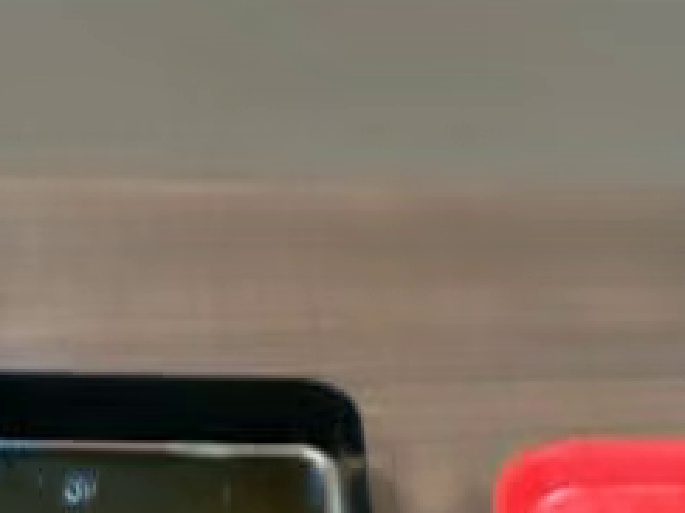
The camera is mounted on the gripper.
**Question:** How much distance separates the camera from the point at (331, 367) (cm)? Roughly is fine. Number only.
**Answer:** 45

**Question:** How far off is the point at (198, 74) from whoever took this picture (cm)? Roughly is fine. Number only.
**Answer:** 60

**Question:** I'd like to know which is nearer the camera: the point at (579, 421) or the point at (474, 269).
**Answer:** point at (579, 421)

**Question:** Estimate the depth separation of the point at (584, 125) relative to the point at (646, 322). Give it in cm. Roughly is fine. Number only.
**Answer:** 14

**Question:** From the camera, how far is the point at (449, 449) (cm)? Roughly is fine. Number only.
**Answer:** 41

